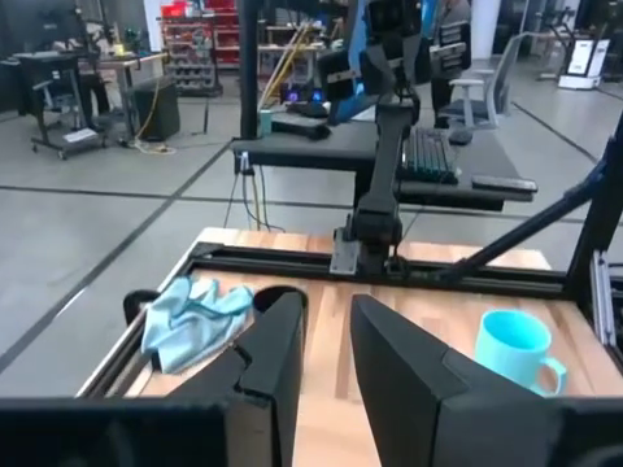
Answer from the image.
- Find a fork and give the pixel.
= No fork in view.
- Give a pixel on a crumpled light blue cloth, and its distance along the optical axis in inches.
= x=195, y=322, 25.6 in
